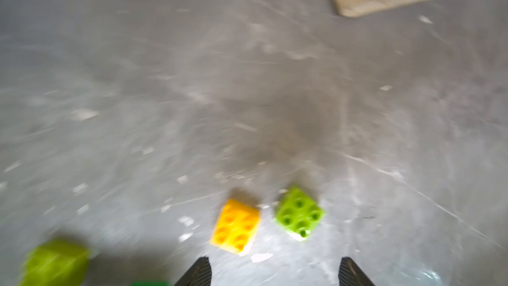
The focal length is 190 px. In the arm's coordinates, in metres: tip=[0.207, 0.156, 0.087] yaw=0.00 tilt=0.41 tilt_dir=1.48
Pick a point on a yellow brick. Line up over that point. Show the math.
Yellow brick: at (235, 230)
Going straight down, the gripper lands at: (268, 209)
Error right in the image ≈ -0.029 m
Error up in the image ≈ -0.009 m
Image right, in the arm's axes = (cos(yaw), sin(yaw)) = (cos(0.00), sin(0.00)) = (1.000, 0.000)
Image up, in the arm's axes = (-sin(yaw), cos(yaw)) = (0.000, 1.000)
Move = error right × image right + error up × image up = -0.029 × (1.000, 0.000) + (-0.009) × (0.000, 1.000) = (-0.029, -0.009) m
Goal = tip + move = (0.207, 0.156) + (-0.029, -0.009) = (0.178, 0.147) m
Length of the move = √((-0.029)² + (-0.009)²) = 0.030 m
Lined up before the move (within 0.02 m)? 0.030 ≥ 0.02, so no
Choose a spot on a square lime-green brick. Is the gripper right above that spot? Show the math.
Square lime-green brick: at (300, 215)
Going straight down, the gripper lands at: (268, 209)
Error right in the image ≈ 0.026 m
Error up in the image ≈ 0.002 m
Image right, in the arm's axes = (cos(yaw), sin(yaw)) = (cos(0.00), sin(0.00)) = (1.000, 0.000)
Image up, in the arm's axes = (-sin(yaw), cos(yaw)) = (0.000, 1.000)
Move = error right × image right + error up × image up = 0.026 × (1.000, 0.000) + 0.002 × (0.000, 1.000) = (0.026, 0.002) m
Goal = tip + move = (0.207, 0.156) + (0.026, 0.002) = (0.233, 0.158) m
Length of the move = √(0.026² + 0.002²) = 0.026 m
Lined up (within 0.02 m)? 0.026 ≥ 0.02, so no
